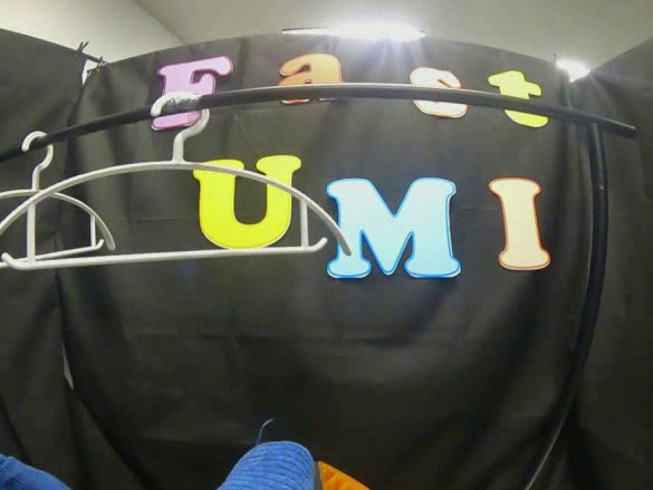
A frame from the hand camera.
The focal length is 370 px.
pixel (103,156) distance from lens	1.064 metres
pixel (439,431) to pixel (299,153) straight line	1.126 metres
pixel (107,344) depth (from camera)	0.991 metres
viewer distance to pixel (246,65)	1.066 metres
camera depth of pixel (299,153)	1.048 metres
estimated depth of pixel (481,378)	1.017 metres
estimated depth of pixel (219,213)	1.051 metres
